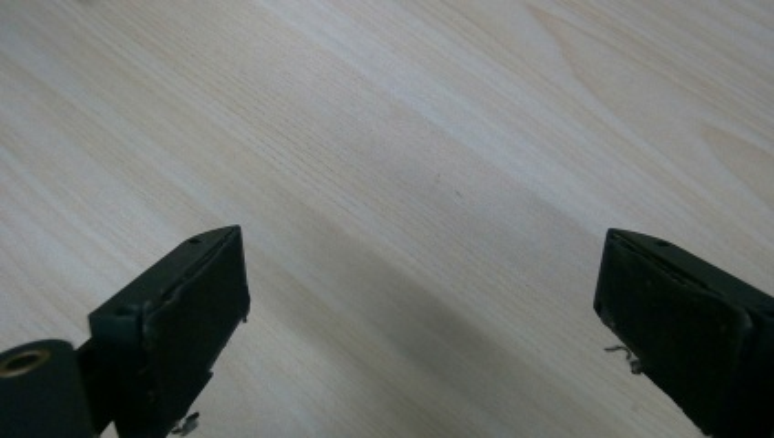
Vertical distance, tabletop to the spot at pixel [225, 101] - 0in.
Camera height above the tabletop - 6in.
